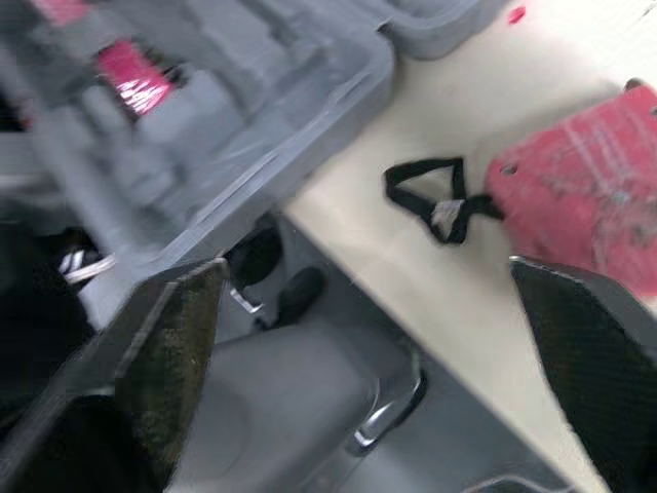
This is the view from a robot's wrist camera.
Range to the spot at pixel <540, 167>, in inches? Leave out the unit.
5.0
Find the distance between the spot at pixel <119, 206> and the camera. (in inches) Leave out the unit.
6.1
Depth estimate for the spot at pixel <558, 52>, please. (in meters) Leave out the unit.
0.153
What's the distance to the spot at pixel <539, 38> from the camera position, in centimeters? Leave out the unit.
15.7
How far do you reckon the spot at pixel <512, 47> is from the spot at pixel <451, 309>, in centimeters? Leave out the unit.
10.6
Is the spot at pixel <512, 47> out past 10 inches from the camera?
No
